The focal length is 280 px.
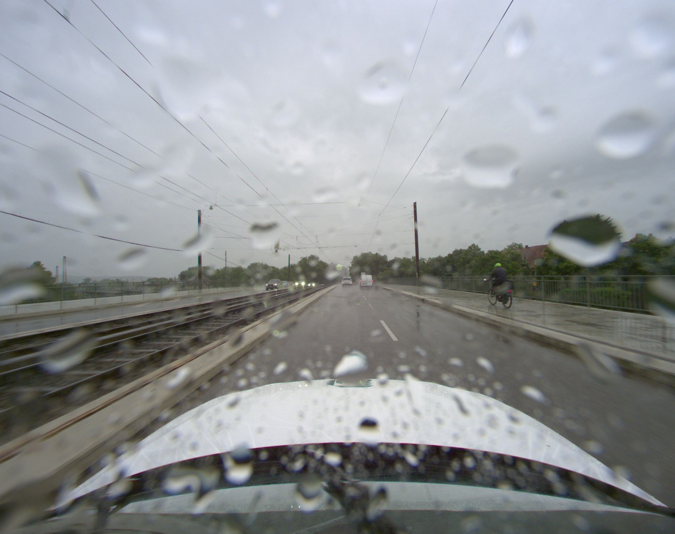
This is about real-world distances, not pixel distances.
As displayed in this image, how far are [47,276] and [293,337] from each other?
106372 mm

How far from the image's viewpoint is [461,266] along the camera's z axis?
3005 inches

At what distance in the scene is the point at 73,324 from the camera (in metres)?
9.47

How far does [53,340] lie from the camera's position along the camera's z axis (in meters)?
7.26

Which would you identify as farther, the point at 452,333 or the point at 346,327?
the point at 346,327

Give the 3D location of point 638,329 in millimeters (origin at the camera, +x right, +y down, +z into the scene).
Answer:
(7028, 1434, 6200)

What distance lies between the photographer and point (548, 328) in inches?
257

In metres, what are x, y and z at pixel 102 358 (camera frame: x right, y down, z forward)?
(-4.56, 1.75, 5.45)

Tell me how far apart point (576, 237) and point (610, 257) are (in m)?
6.64

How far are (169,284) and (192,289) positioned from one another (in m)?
4.50

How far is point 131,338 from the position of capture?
7171mm

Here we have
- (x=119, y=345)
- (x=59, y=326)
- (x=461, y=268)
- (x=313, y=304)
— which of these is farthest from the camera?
(x=461, y=268)

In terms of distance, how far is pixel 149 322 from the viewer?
922 cm

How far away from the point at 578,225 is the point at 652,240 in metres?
11.1

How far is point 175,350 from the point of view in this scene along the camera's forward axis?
5593mm

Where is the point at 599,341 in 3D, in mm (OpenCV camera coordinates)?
(5129, 1442, 5220)

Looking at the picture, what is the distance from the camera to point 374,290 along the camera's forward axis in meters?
28.9

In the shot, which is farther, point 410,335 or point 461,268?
point 461,268

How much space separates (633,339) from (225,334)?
9155mm

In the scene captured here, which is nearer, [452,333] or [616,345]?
[616,345]

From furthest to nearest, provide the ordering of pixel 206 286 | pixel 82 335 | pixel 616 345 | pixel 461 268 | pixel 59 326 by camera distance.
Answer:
pixel 461 268, pixel 206 286, pixel 59 326, pixel 82 335, pixel 616 345

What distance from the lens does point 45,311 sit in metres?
15.0

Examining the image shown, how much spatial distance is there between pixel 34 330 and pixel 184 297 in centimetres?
1936
